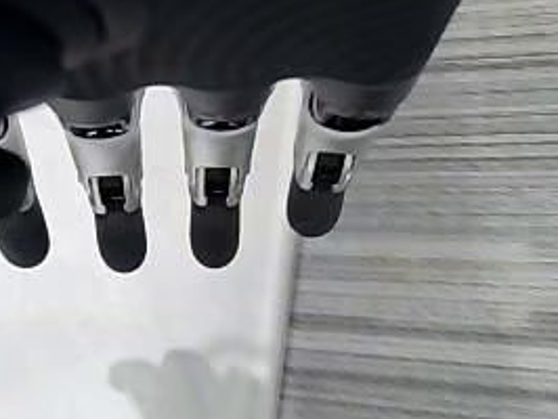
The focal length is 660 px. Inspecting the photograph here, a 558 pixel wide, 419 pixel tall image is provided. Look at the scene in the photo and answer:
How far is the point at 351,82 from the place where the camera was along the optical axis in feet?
0.344

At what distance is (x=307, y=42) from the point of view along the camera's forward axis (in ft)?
0.301

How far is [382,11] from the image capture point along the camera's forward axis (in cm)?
8.9

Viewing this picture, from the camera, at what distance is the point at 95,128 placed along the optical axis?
0.115 meters

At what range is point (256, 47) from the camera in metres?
0.089

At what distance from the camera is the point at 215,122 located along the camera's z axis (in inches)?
4.78

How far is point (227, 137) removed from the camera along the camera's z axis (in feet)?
0.446

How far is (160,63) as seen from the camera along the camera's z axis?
0.281ft
